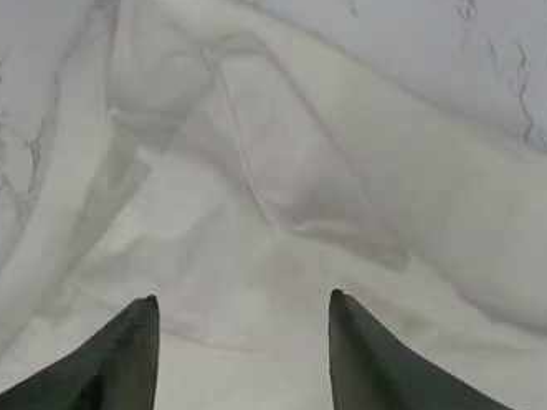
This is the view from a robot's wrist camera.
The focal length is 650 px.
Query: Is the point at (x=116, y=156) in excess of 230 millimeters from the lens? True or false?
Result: True
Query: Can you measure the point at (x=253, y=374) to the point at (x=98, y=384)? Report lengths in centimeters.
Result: roughly 23.7 centimeters
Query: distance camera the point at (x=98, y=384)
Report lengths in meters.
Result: About 0.092 meters from the camera.
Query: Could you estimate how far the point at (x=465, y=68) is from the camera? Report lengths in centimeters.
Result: About 33.7 centimeters.
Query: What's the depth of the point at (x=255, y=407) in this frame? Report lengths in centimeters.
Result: The camera is 32.0 centimeters from the point at (x=255, y=407).
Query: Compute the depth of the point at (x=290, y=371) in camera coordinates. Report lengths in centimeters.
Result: Its depth is about 32.2 centimeters.
